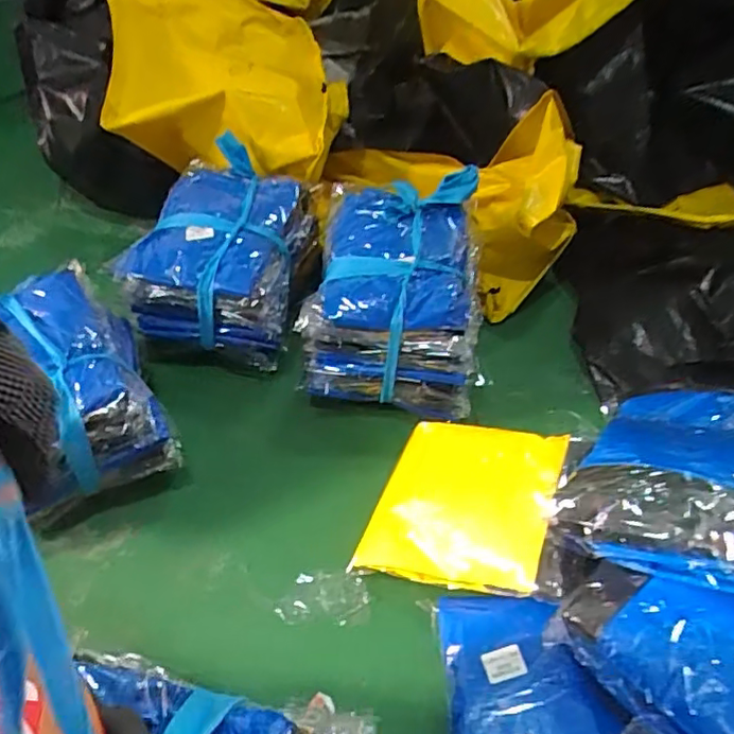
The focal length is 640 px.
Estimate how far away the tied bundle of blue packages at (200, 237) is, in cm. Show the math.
Opposite edges: (236, 137), (174, 345)
Actual size ≈ 33.5 cm
Size in pixels = √((236 − 174)² + (345 − 137)²) = 217 px
Depth = focal length × actual size ÷ size in pixels = 640 × 33.5 ÷ 217 = 98.8 cm
